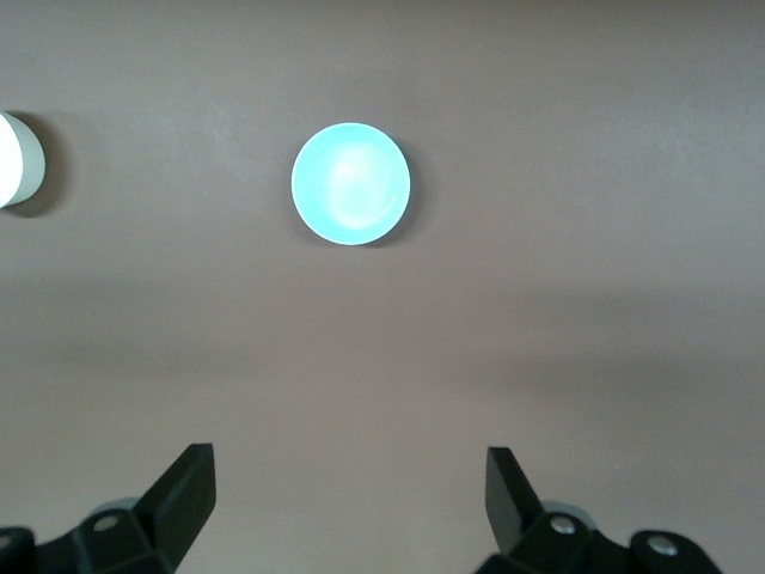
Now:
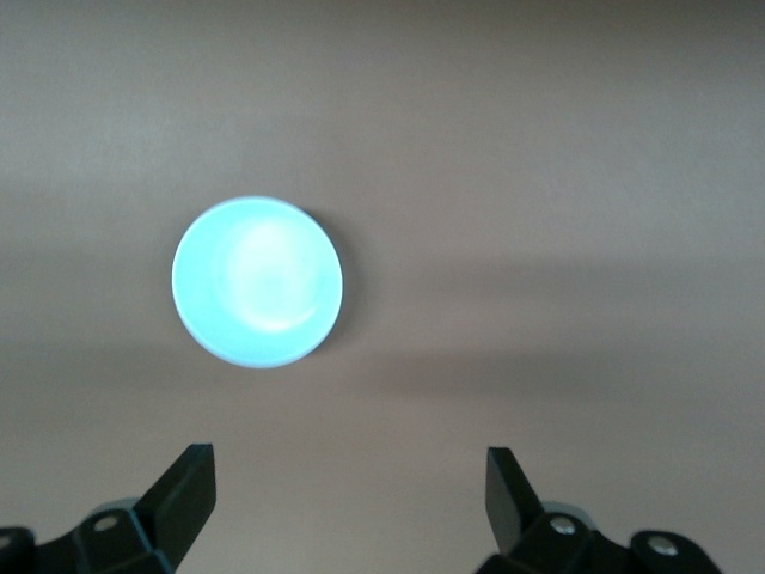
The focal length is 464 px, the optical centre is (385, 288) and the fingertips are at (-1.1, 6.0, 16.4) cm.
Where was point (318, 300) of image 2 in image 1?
[389, 204]
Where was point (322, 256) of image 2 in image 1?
[395, 170]
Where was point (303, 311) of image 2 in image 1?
[378, 212]
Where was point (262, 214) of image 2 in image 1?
[357, 137]
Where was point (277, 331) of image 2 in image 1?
[359, 227]
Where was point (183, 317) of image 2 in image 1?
[296, 206]
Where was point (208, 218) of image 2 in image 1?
[319, 137]
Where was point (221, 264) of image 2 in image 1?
[324, 175]
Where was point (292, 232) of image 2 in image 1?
[376, 153]
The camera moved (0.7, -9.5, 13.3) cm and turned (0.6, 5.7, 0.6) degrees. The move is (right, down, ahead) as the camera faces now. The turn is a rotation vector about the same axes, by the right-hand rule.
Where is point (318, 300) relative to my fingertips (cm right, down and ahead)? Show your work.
Same point in image 1: (389, 204)
Lens distortion: small
With the camera's turn undone = (389, 204) rotated by (-0.6, -5.7, -0.6) degrees = (342, 209)
Disparity in y = 209 - 300 = -91 px
Pixels from centre = 209 - 288 = -79 px
Depth = (focal length × move down - pixels from centre × move ahead) / disparity = (464 × (-9.5) - (-79) × 13.3) / (-91) = (-4408 - (-1050.7)) / (-91) = -3357.3 / (-91) = 36.9 cm
Right of the camera = (x - centre x) × depth / focal length = (318 - 385) × 36.9 / 464 = -5.3 cm
Down from the camera = (y - centre y) × depth / focal length = (300 - 288) × 36.9 / 464 = 1.0 cm
From the fingertips = (right, down, depth) - fingertips = (-5.3, 1.0, 36.9) - (-1.1, 6.0, 16.4) = (-4.2, -5.0, 20.5) cm
Is that point where the fingertips would close? no
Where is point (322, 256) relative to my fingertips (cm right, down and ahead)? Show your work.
Same point in image 1: (395, 170)
Lens distortion: small
With the camera's turn undone = (395, 170) rotated by (-0.6, -5.7, -0.6) degrees = (348, 175)
Disparity in y = 175 - 256 = -81 px
Pixels from centre = 175 - 288 = -113 px
Depth = (focal length × move down - pixels from centre × move ahead) / disparity = (464 × (-9.5) - (-113) × 13.3) / (-81) = (-4408 - (-1502.9)) / (-81) = -2905.1 / (-81) = 35.9 cm
Right of the camera = (x - centre x) × depth / focal length = (322 - 385) × 35.9 / 464 = -4.9 cm
Down from the camera = (y - centre y) × depth / focal length = (256 - 288) × 35.9 / 464 = -2.5 cm
From the fingertips = (right, down, depth) - fingertips = (-4.9, -2.5, 35.9) - (-1.1, 6.0, 16.4) = (-3.8, -8.5, 19.5) cm
Is that point where the fingertips would close? no
